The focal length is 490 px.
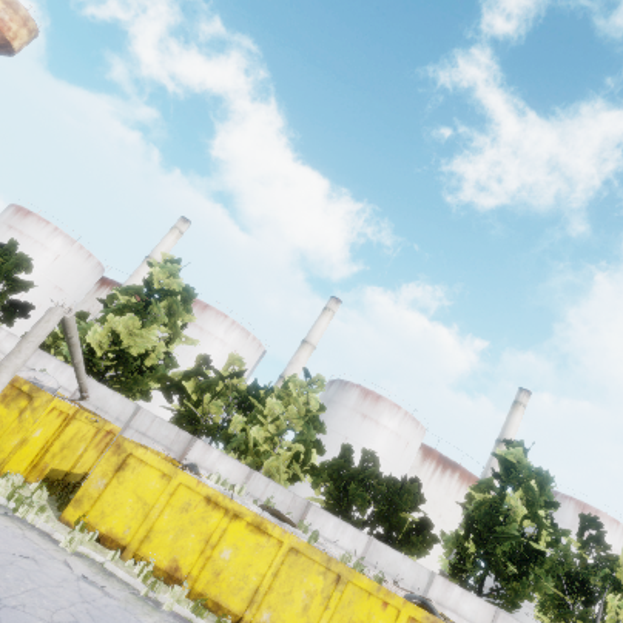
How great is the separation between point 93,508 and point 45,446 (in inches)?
127

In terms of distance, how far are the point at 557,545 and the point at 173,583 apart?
60.9 ft

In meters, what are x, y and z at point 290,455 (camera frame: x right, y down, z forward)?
(-0.82, 6.74, 23.01)

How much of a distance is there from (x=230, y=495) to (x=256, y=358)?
45.3 m

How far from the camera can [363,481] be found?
87.5ft

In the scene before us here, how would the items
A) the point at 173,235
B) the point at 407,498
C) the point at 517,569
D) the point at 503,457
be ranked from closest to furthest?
the point at 517,569 < the point at 503,457 < the point at 407,498 < the point at 173,235

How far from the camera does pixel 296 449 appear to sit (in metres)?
23.1

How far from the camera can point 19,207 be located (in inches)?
2537

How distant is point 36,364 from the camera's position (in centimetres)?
2411

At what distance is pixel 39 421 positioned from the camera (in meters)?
15.6

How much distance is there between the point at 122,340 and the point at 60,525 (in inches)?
522

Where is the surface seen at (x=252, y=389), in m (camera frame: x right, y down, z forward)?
(-3.09, 4.37, 27.79)

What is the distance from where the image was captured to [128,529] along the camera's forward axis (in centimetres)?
1415

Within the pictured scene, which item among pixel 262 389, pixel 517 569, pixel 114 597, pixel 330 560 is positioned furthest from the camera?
pixel 262 389

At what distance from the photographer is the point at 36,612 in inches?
333

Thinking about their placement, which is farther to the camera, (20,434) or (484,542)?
(484,542)

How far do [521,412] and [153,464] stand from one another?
45.8 meters

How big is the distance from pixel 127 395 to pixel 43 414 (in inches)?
608

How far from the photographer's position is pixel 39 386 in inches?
668

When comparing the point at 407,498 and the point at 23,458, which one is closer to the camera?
the point at 23,458

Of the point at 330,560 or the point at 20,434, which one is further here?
the point at 20,434

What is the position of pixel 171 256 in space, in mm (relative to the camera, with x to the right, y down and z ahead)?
(-7587, -3002, 28945)

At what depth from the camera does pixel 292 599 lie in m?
13.2
